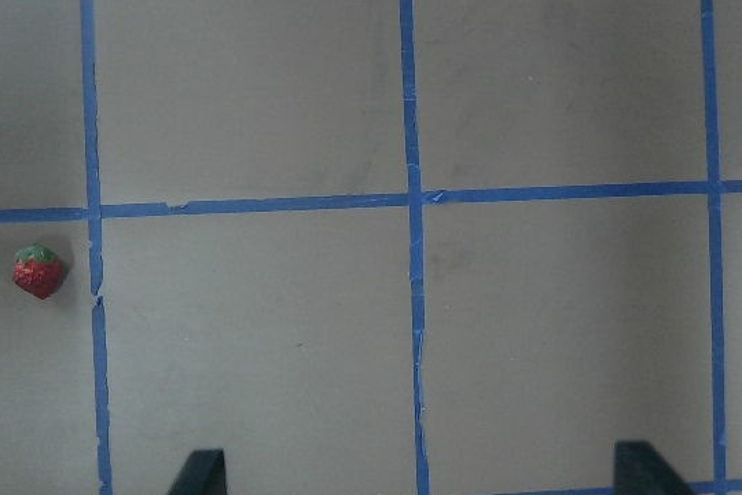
Input: how to center the jaws on the strawberry seen at (37, 263)? left or right, up or down, how much
A) left by 25 cm, up by 0 cm
B) right by 25 cm, up by 0 cm
Output: A
Input: Along the approach vector, what's the offset from the TCP to the strawberry seen at (37, 263)?
A) 10 cm
B) 30 cm
C) 17 cm
D) 6 cm
Output: B
